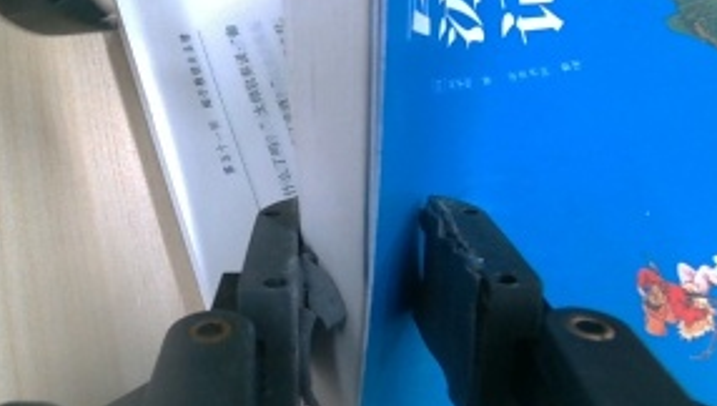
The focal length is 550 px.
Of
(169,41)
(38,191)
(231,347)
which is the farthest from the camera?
(169,41)

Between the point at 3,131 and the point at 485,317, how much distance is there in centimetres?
13.0

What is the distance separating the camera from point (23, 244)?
12.7 centimetres

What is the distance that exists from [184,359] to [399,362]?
4.6 centimetres

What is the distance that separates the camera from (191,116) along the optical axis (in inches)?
5.90

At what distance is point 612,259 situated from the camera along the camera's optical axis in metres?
0.148

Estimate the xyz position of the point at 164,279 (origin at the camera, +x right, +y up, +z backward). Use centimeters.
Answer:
(-5.0, -2.0, -13.5)

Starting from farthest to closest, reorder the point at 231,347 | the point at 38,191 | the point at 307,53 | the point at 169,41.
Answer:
1. the point at 169,41
2. the point at 38,191
3. the point at 307,53
4. the point at 231,347

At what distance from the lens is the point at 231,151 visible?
151mm

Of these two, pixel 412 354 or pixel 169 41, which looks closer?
pixel 412 354

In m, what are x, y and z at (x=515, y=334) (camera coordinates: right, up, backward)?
(0.021, -0.017, -0.074)

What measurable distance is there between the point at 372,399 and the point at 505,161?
6.6 centimetres

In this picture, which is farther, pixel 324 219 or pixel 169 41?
pixel 169 41

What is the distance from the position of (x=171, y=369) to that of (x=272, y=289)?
0.017 m

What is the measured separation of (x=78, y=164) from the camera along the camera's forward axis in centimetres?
13.8

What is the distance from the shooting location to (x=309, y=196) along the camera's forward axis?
0.296 feet

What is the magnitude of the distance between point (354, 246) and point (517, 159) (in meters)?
0.063

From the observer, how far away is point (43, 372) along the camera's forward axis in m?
0.120

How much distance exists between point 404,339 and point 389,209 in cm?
2.5

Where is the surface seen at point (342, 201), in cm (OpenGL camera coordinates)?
(-0.3, 0.0, -8.5)

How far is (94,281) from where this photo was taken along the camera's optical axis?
130mm

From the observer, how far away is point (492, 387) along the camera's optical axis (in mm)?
76
